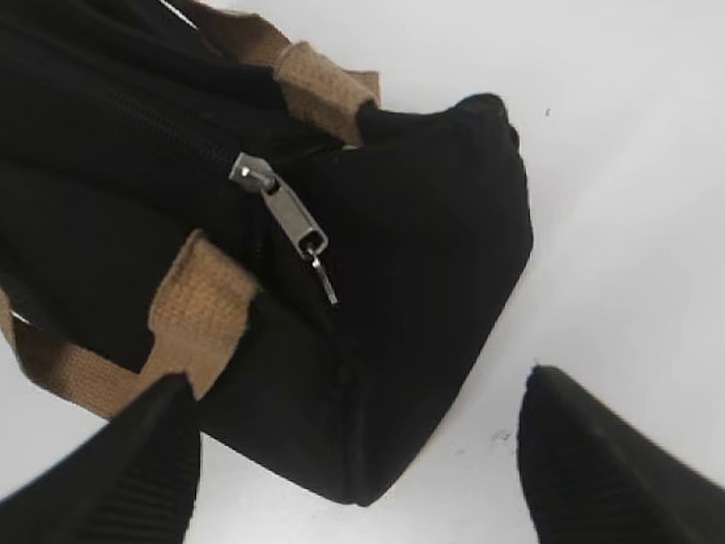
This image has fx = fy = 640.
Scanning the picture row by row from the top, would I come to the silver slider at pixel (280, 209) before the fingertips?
Yes
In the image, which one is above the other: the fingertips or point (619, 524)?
The fingertips
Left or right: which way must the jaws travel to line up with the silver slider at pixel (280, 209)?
Left
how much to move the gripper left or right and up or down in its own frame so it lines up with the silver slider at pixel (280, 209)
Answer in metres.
Left: 0.019 m, up: 0.023 m
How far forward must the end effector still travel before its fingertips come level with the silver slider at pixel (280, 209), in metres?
0.061 m
